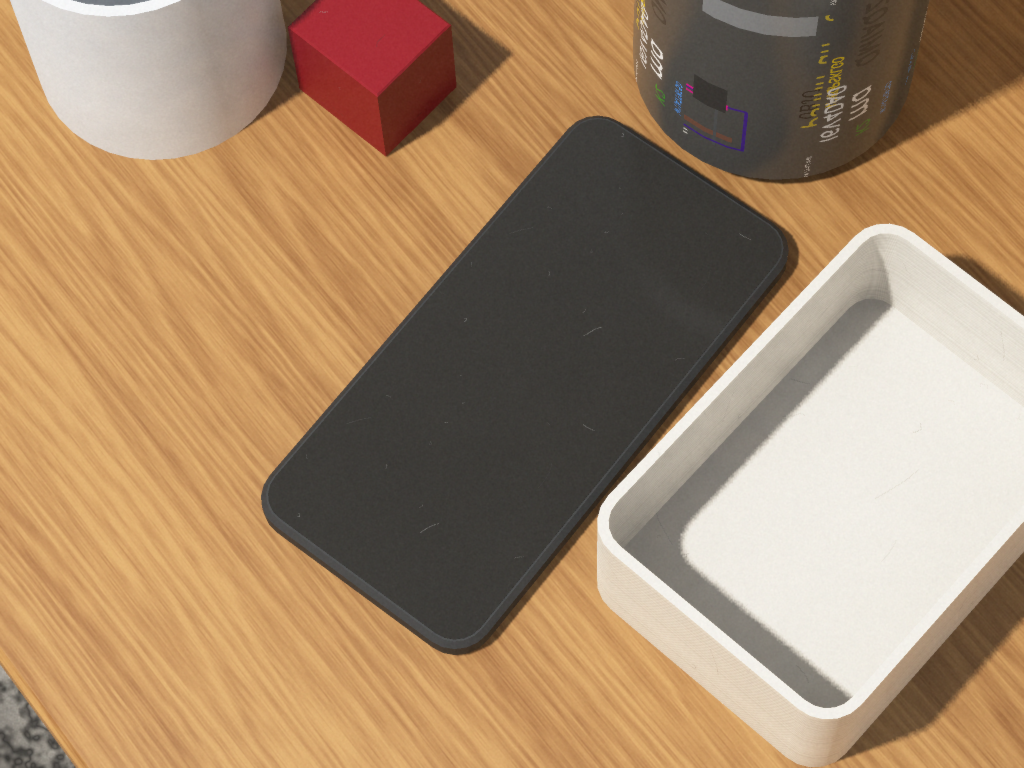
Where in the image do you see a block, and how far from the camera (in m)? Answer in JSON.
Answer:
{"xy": [374, 64], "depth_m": 0.725}

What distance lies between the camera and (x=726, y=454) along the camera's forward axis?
0.712 m

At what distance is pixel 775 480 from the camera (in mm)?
709

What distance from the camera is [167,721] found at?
2.264ft

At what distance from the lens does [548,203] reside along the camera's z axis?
737 millimetres

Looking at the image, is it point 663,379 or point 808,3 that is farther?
point 663,379

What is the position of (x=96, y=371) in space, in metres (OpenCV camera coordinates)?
(-0.111, -0.003, 0.729)

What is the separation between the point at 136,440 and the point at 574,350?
0.388 feet

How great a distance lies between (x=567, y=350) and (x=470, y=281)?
0.033 metres

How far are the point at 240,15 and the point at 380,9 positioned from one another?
0.041 meters

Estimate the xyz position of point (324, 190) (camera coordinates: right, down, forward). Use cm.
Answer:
(-5.2, -5.3, 74.9)

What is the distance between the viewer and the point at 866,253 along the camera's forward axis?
2.300 ft

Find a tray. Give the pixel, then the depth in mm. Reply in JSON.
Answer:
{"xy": [831, 497], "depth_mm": 706}

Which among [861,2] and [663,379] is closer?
[861,2]

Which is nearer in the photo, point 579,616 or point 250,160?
point 579,616

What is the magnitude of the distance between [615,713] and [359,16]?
198 mm

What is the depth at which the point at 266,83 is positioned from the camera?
75.3 cm

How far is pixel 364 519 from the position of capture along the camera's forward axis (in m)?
0.702

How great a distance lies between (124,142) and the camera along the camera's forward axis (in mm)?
747
